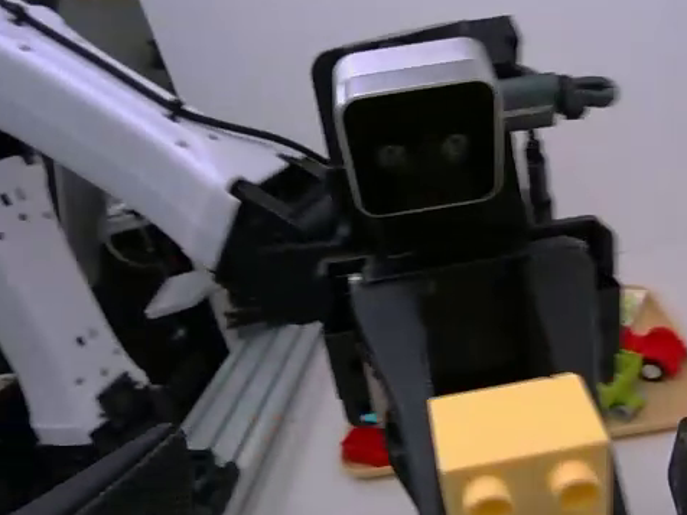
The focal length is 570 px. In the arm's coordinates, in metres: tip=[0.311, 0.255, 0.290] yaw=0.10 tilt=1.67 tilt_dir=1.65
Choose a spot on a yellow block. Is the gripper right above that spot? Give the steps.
Yellow block: pixel (524, 469)
Spot straight below the gripper: (447, 512)
Gap right in the image ~ 0.015 m
Gap up in the image ~ 0.005 m
Image right, in the arm's axes = (cos(yaw), sin(yaw)) = (cos(0.10), sin(0.10)) = (0.995, 0.100)
Image up, in the arm's axes = (-sin(yaw), cos(yaw)) = (-0.100, 0.995)
Move = gap right * image right + gap up * image up = 0.015 * (0.995, 0.100) + 0.005 * (-0.100, 0.995) = (0.014, 0.006) m
Target = tip + move = (0.311, 0.255) + (0.014, 0.006) = (0.325, 0.261) m
Length of the move = sqrt(0.014**2 + 0.006**2) = 0.015 m
Lined up (within 0.02 m)? 0.015 < 0.02, so yes
